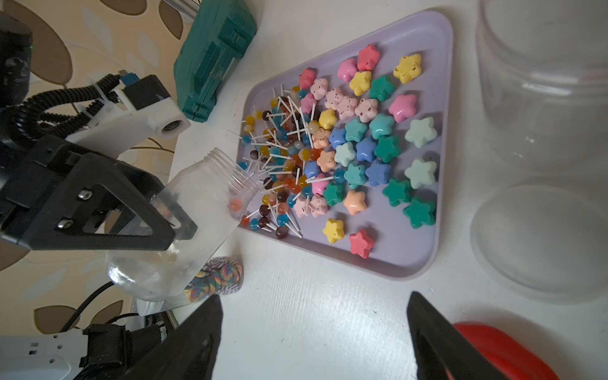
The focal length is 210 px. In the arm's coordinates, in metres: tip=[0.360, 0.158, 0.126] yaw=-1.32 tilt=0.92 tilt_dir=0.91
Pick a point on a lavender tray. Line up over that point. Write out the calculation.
Lavender tray: at (398, 256)
Where the gripper would land: (394, 274)
Offset right in the image ≈ 0.003 m
Offset up in the image ≈ 0.014 m
Image right, in the arm's axes = (cos(yaw), sin(yaw)) = (cos(-1.32), sin(-1.32)) = (0.248, -0.969)
Image up, in the arm's axes = (-sin(yaw), cos(yaw)) = (0.969, 0.248)
Move = offset right * image right + offset up * image up = 0.003 * (0.248, -0.969) + 0.014 * (0.969, 0.248) = (0.014, 0.001) m
New position = tip + move = (0.360, 0.158) + (0.014, 0.001) = (0.374, 0.159) m
Distance to move = sqrt(0.014^2 + 0.001^2) = 0.014 m
Lined up before the move (within 0.02 m)? 0.014 < 0.02, so yes
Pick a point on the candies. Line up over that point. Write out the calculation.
Candies: at (326, 161)
Where the gripper would land: (394, 274)
Offset right in the image ≈ -0.059 m
Offset up in the image ≈ 0.103 m
Image right, in the arm's axes = (cos(yaw), sin(yaw)) = (cos(-1.32), sin(-1.32)) = (0.248, -0.969)
Image up, in the arm's axes = (-sin(yaw), cos(yaw)) = (0.969, 0.248)
Move = offset right * image right + offset up * image up = -0.059 * (0.248, -0.969) + 0.103 * (0.969, 0.248) = (0.085, 0.083) m
New position = tip + move = (0.360, 0.158) + (0.085, 0.083) = (0.445, 0.241) m
Distance to move = sqrt(0.085^2 + 0.083^2) = 0.119 m
Lined up before the move (within 0.02 m)? 0.119 >= 0.02, so no
